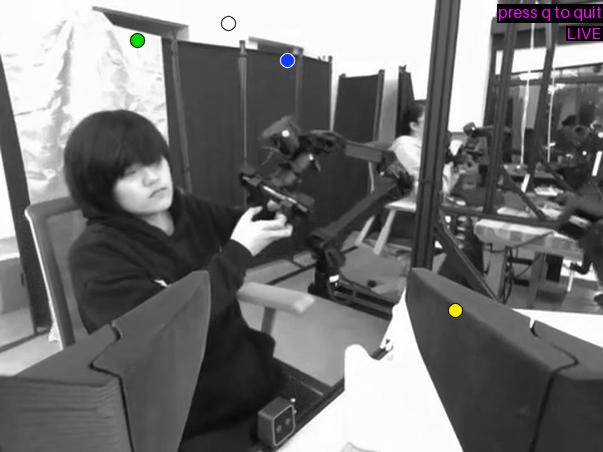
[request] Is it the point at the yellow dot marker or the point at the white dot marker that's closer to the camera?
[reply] The point at the yellow dot marker
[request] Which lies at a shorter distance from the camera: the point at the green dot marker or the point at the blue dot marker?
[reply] The point at the green dot marker
